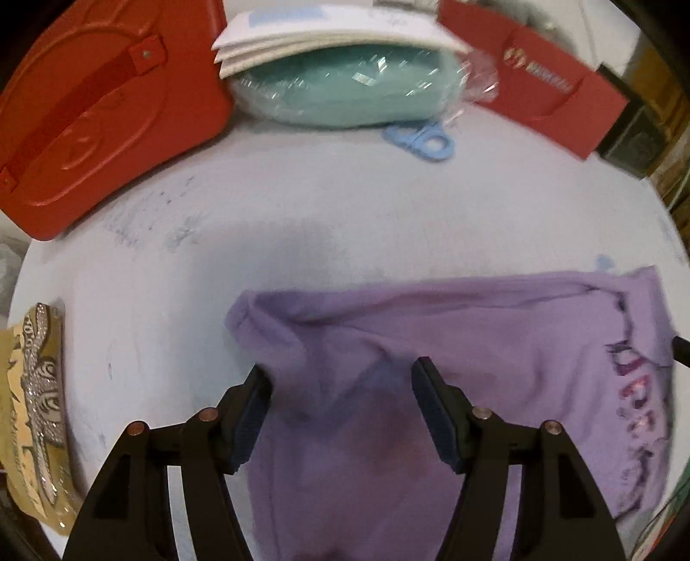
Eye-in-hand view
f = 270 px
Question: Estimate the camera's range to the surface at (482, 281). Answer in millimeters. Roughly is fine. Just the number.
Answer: 153

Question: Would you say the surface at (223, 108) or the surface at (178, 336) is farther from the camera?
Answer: surface at (223, 108)

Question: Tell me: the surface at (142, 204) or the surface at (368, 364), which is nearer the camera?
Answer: surface at (368, 364)

